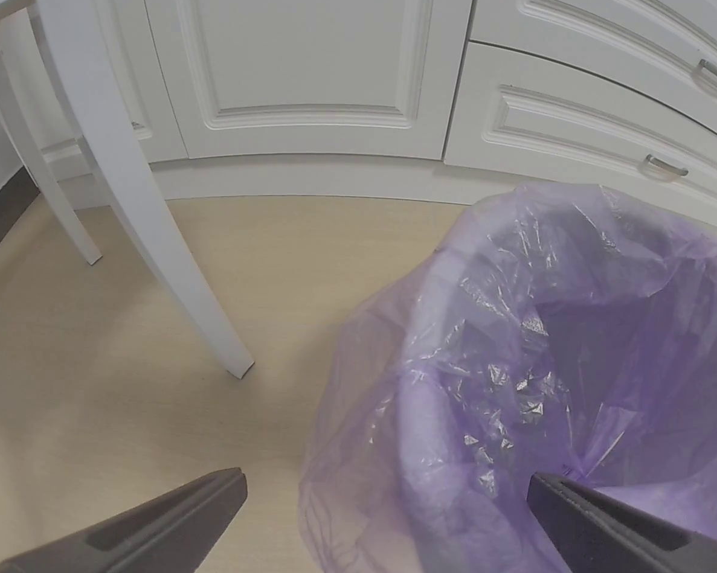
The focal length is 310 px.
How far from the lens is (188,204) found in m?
0.53

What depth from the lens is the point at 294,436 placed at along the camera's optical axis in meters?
0.29

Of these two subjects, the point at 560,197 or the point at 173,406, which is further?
the point at 173,406

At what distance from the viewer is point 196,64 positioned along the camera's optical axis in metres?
0.36

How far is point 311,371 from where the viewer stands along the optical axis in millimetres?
335

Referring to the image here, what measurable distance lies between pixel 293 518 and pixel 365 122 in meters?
0.49

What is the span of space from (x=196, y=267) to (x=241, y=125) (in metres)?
0.31

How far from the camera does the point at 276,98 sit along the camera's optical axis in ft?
1.31

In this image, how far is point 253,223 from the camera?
1.633ft

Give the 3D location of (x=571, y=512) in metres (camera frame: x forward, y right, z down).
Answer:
(0.058, 0.055, 0.058)

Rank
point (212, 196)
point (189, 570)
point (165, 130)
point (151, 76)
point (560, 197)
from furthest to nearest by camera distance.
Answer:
point (212, 196) > point (165, 130) > point (151, 76) > point (560, 197) > point (189, 570)

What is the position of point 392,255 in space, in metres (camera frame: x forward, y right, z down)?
(0.449, 0.048, -0.045)

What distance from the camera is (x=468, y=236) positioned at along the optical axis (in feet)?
0.37

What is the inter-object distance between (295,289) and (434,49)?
35.4 cm

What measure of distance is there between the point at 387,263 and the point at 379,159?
0.17 m

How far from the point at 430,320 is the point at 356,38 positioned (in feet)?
1.30

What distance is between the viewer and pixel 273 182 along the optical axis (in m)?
0.52

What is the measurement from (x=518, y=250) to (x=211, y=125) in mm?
480

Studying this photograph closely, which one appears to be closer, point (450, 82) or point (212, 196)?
point (450, 82)

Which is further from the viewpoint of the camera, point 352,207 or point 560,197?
point 352,207

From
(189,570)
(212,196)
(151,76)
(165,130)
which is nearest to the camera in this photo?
(189,570)

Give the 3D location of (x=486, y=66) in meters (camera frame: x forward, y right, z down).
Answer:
(0.340, 0.157, -0.287)

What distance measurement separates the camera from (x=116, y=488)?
241mm
